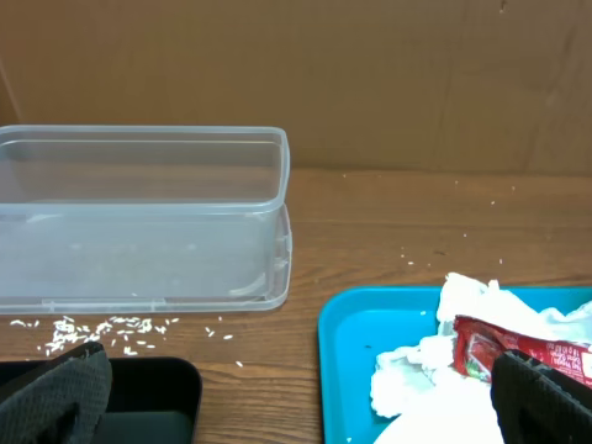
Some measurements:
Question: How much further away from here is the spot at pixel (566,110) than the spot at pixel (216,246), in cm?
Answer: The distance from the camera to the spot at pixel (566,110) exceeds that to the spot at pixel (216,246) by 23.4 centimeters.

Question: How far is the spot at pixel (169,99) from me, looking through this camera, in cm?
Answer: The z-distance from the camera to the spot at pixel (169,99) is 57.1 centimeters.

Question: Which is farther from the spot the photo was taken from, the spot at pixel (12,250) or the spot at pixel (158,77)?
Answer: Of the spot at pixel (12,250) and the spot at pixel (158,77), the more remote from the camera is the spot at pixel (158,77).

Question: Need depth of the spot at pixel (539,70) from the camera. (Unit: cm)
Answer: The distance from the camera to the spot at pixel (539,70) comes out to 53.5 centimeters.

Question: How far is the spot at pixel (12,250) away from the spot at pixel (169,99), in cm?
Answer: The 3D distance between the spot at pixel (12,250) and the spot at pixel (169,99) comes to 32.0 centimeters.

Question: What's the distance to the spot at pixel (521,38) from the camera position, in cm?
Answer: The camera sees the spot at pixel (521,38) at a depth of 51.5 centimeters.

